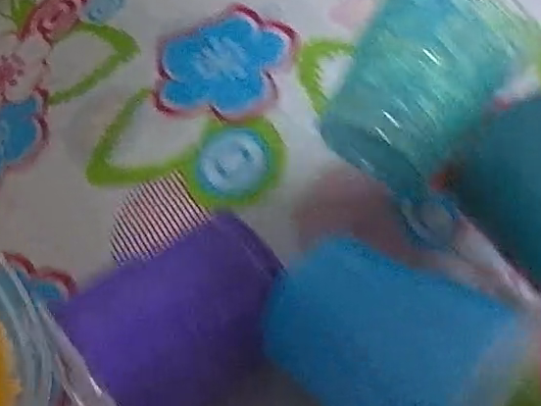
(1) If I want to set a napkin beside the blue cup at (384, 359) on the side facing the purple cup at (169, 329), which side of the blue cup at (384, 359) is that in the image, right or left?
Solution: left
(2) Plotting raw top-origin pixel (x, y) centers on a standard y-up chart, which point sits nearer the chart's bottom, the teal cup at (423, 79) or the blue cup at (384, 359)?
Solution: the teal cup
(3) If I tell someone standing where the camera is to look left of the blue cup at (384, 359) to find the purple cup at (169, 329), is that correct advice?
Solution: yes
